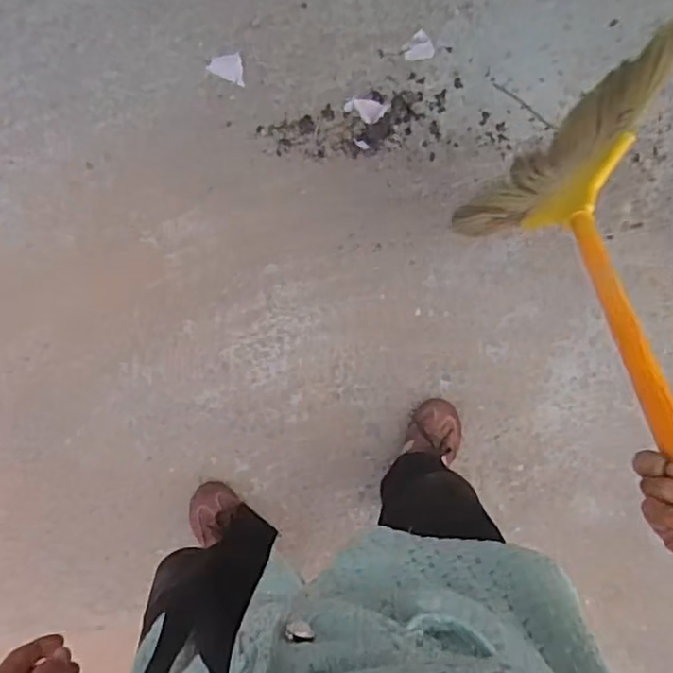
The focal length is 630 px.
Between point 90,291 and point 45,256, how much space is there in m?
0.10

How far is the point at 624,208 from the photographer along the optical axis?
1.17 meters

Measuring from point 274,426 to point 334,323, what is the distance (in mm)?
214

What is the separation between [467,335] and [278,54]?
23.96 inches

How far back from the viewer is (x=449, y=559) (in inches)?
23.29

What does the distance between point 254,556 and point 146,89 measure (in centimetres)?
95.5

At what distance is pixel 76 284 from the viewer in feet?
3.64

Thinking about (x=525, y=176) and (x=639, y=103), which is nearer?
(x=639, y=103)

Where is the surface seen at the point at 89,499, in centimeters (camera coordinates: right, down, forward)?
(-44.1, 29.1, 112.9)

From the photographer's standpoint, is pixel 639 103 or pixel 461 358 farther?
pixel 461 358

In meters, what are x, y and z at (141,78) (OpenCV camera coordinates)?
(-0.341, -0.450, 1.101)

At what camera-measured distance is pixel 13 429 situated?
3.643 feet

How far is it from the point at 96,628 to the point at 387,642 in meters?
0.98

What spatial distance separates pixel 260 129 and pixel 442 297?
446 mm

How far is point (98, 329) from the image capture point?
1118mm

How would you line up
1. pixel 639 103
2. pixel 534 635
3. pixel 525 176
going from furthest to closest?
pixel 525 176 → pixel 639 103 → pixel 534 635

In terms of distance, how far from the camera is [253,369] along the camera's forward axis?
1.13 metres

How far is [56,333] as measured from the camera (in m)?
1.11

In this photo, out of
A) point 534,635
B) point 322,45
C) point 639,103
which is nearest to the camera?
point 534,635

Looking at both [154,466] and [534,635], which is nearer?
[534,635]

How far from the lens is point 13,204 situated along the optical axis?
1.10m

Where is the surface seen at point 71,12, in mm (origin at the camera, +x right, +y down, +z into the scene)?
(-458, -559, 1088)

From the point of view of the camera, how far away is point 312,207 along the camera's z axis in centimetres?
114.5
